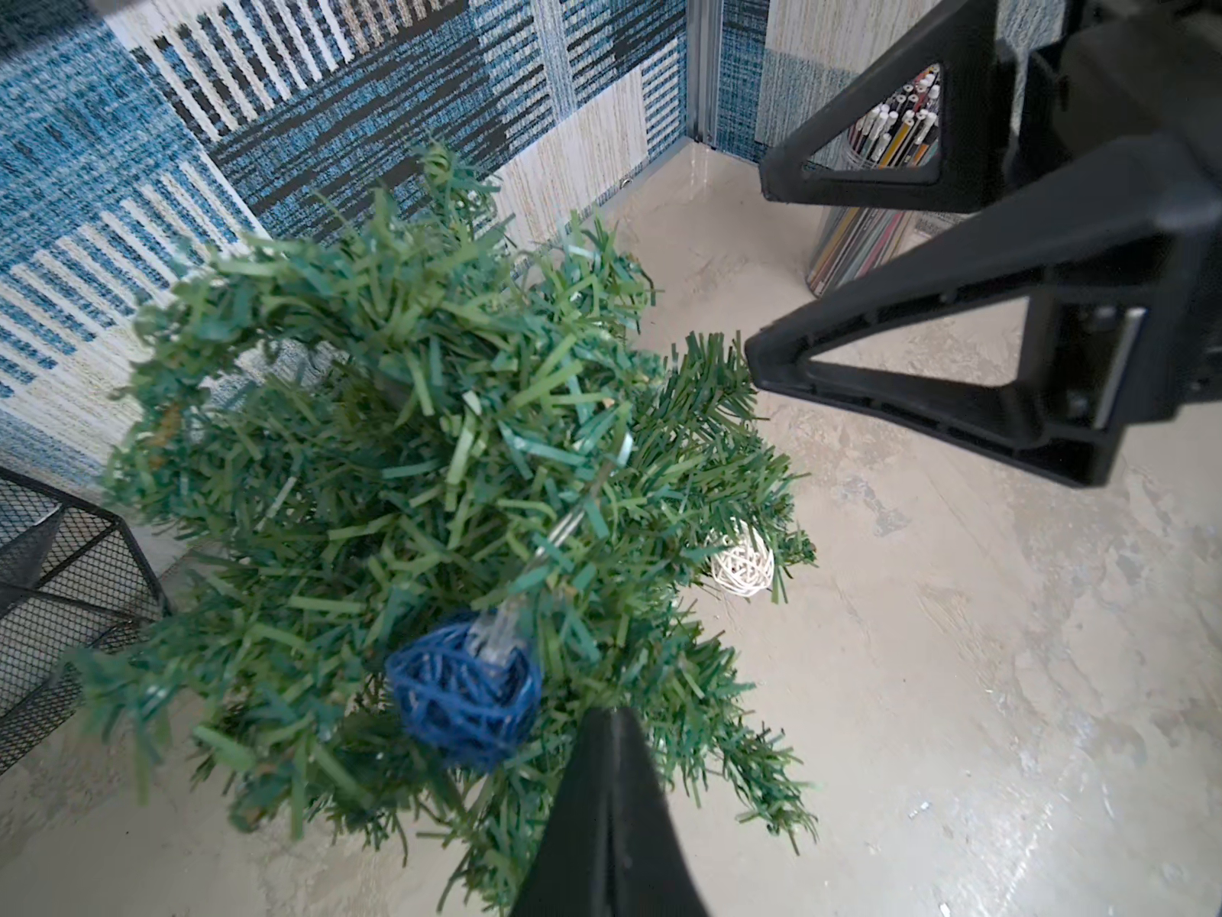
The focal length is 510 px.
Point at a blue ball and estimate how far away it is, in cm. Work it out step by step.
Location: (467, 701)
Edges: (435, 630), (506, 759)
Span in the image = √((506 - 435)² + (759 - 630)²) = 147 px
Actual span ≈ 2.9 cm
Distance = focal length · actual span / span in the image = 510 · 2.9 / 147 = 10.1 cm
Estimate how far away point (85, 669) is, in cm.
11.8
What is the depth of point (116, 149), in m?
0.340
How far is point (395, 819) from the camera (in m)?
0.133
